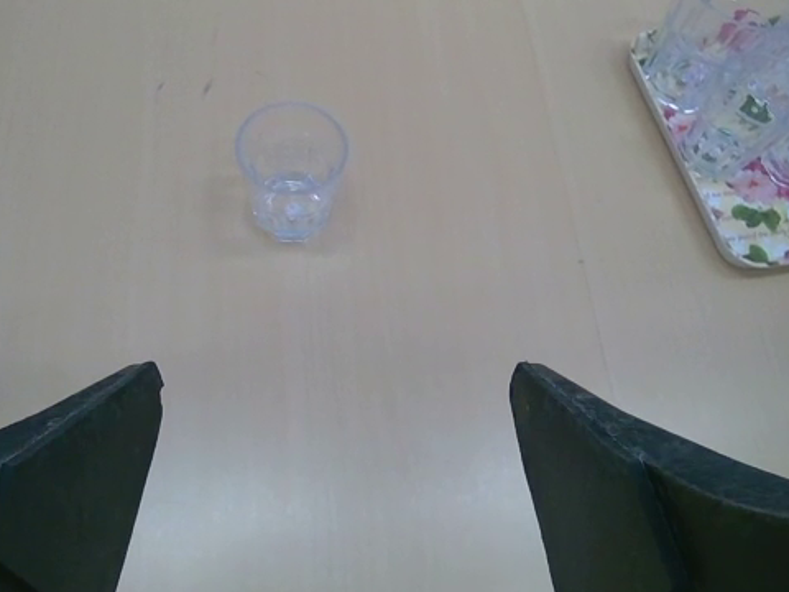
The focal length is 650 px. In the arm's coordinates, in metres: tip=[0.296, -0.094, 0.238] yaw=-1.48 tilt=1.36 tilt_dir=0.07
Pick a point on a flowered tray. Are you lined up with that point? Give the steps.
Flowered tray: at (768, 226)
Going straight down, the gripper lands at: (311, 520)
Gap right in the image: about 0.319 m
Gap up in the image: about 0.204 m
Image right, in the arm's axes = (cos(yaw), sin(yaw)) = (cos(-1.48), sin(-1.48)) = (0.091, -0.996)
Image up, in the arm's axes = (-sin(yaw), cos(yaw)) = (0.996, 0.091)
Move = gap right * image right + gap up * image up = 0.319 * (0.091, -0.996) + 0.204 * (0.996, 0.091) = (0.232, -0.299) m
New position = tip + move = (0.296, -0.094) + (0.232, -0.299) = (0.528, -0.393) m
Length of the move = sqrt(0.232^2 + (-0.299)^2) = 0.378 m
Lined up (within 0.02 m)? 0.378 >= 0.02, so no
